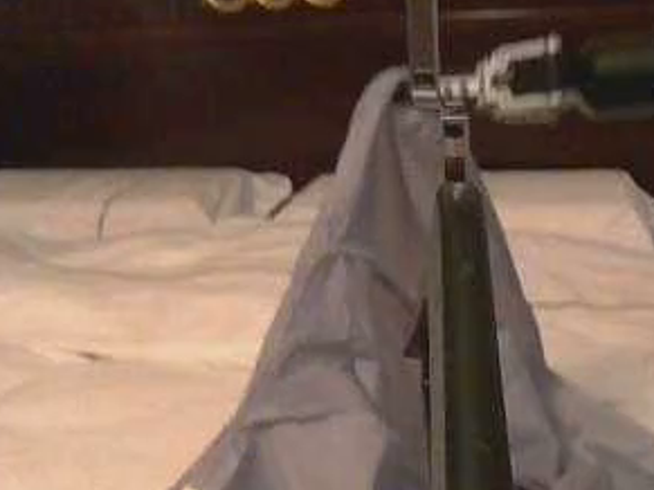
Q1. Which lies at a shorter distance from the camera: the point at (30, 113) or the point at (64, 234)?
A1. the point at (64, 234)

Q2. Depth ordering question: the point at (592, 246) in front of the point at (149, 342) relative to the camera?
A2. no

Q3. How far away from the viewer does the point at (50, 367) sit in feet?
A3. 3.5 ft

